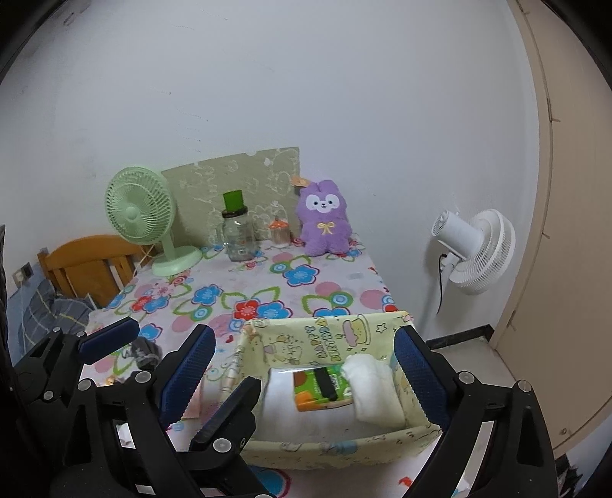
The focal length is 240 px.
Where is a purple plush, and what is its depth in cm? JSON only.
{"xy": [321, 204], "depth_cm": 61.4}
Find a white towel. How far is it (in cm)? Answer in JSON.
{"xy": [368, 375], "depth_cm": 22.7}
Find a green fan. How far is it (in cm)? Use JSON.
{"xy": [141, 208], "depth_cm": 45.9}
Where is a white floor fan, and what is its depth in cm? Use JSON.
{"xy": [481, 246], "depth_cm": 55.3}
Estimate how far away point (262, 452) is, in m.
0.13
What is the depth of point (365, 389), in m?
0.21
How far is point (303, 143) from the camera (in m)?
0.62
